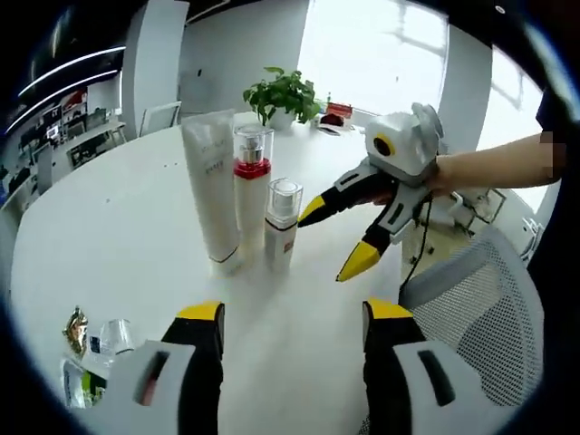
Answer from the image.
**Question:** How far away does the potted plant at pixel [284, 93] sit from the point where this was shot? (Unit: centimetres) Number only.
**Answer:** 75.6

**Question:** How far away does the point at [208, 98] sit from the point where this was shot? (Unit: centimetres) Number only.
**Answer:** 248.5

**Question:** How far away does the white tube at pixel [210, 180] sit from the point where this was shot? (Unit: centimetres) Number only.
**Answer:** 14.7

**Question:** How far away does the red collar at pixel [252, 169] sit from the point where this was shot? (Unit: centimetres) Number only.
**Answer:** 18.8

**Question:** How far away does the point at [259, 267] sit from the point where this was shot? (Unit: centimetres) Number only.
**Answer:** 24.7

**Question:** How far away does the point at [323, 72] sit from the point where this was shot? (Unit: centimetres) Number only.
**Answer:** 185.6

